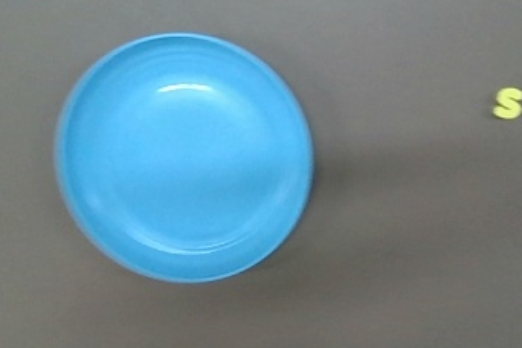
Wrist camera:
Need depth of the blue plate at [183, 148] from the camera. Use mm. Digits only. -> 480
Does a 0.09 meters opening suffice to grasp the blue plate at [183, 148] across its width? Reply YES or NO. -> NO.
